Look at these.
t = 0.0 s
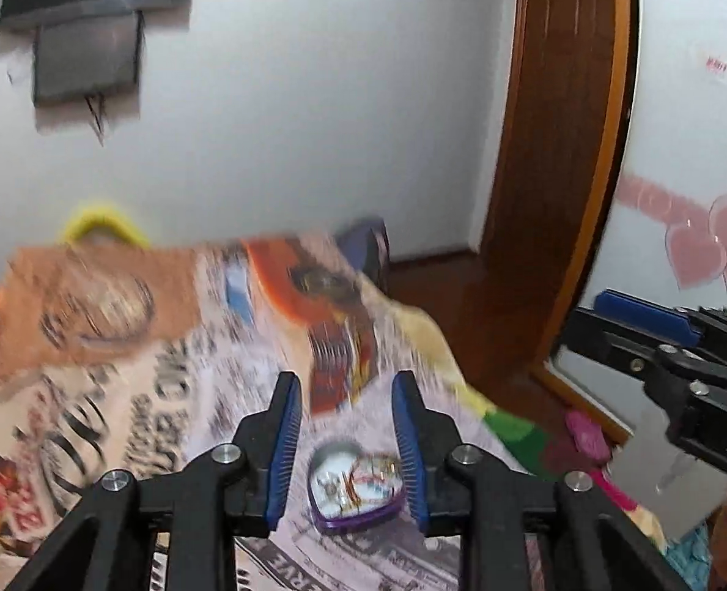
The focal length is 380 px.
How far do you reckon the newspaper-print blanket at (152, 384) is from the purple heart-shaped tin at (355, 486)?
259 millimetres.
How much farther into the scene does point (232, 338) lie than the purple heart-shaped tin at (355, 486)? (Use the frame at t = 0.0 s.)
187 millimetres.
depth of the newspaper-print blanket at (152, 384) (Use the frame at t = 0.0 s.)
384 millimetres.
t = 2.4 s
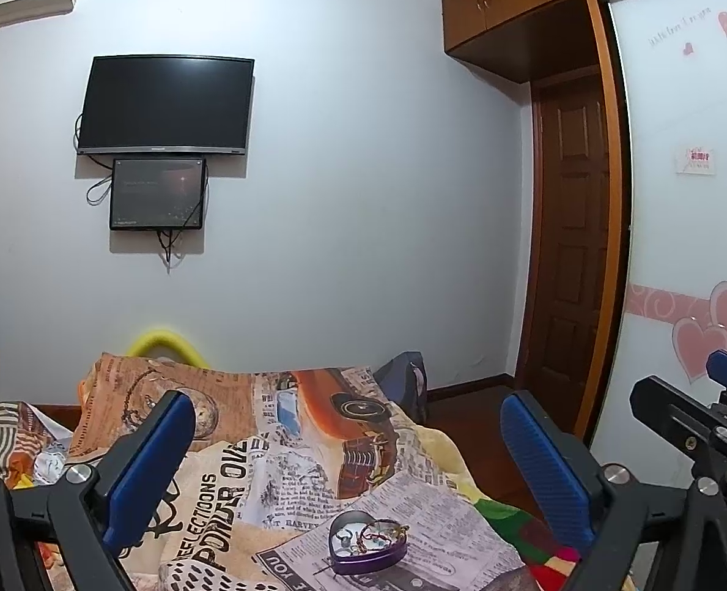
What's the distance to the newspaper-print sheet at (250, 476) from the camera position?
515 millimetres.
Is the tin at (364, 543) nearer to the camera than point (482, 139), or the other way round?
The tin at (364, 543).
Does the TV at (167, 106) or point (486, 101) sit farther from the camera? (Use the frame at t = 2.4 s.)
Point (486, 101).
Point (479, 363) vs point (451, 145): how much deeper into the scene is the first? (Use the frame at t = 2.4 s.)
375 millimetres.
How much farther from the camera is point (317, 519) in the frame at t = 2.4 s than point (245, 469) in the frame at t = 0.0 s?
396 millimetres.
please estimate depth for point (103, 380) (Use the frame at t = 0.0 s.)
365 millimetres.
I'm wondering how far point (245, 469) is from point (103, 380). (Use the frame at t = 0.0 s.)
414 millimetres.
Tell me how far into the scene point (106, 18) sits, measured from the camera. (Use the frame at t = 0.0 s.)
740 millimetres.
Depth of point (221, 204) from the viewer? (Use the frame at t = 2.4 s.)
1452 millimetres.
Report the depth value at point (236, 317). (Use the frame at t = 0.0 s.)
648 millimetres.
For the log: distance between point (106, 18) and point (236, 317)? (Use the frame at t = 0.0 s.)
1109 millimetres.
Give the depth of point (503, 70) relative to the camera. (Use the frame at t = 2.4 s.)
1891 millimetres.
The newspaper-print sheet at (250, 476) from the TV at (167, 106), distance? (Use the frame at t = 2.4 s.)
1380 millimetres.
